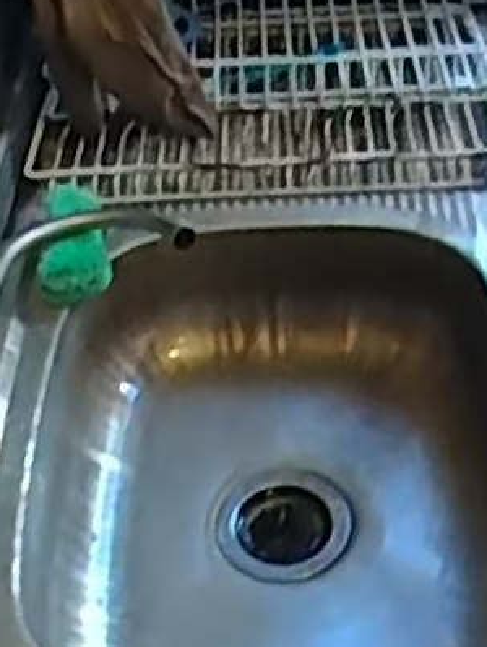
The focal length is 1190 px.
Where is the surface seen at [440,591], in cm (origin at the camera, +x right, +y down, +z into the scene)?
(15.3, 20.7, 93.8)

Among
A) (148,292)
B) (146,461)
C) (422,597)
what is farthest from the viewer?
(148,292)

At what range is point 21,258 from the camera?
1.015m

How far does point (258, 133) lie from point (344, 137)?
8.5 cm

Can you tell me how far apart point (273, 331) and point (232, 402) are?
80 millimetres

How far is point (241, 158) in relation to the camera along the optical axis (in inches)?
43.91

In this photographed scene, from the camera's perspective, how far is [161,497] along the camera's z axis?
100.7 centimetres

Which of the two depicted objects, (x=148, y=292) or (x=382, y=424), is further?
(x=148, y=292)

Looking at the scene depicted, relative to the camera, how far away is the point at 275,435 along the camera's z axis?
1.051 meters

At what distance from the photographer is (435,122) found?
1.139 meters

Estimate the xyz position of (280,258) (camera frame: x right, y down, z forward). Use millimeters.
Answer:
(34, -60, 1103)

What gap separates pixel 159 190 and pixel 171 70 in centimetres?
11.1

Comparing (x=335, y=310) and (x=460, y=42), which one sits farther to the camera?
(x=460, y=42)

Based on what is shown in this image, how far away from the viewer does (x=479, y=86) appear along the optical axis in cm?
116.7

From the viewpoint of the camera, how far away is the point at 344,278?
1.101 m

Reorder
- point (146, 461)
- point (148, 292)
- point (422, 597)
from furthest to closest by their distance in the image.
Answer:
point (148, 292)
point (146, 461)
point (422, 597)

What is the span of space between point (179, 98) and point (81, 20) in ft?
0.397

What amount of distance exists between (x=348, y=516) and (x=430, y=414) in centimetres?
13.4

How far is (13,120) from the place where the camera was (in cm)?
111.7

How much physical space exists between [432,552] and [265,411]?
20.3 centimetres

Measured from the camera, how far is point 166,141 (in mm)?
1137

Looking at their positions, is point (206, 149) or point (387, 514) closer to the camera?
point (387, 514)

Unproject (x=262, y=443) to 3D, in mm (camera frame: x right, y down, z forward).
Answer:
(16, 103, 1043)
